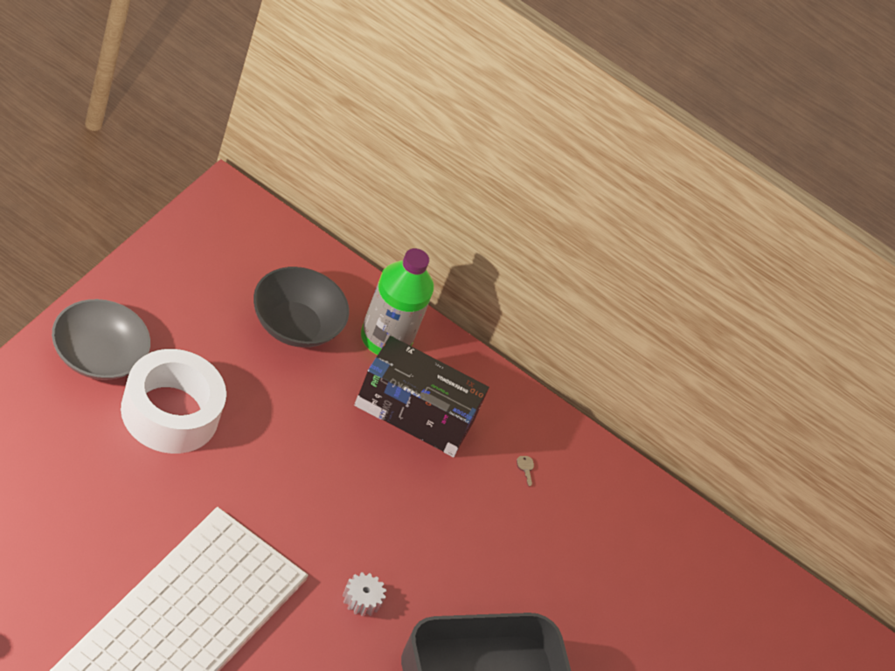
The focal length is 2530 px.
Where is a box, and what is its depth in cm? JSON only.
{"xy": [421, 396], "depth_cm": 294.7}
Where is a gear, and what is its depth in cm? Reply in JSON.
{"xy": [364, 594], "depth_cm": 281.8}
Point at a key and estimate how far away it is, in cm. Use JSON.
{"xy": [525, 466], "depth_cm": 300.9}
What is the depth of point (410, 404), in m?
2.960
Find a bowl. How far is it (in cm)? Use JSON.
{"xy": [300, 307], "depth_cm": 307.0}
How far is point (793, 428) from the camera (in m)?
2.921
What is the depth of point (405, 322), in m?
3.010
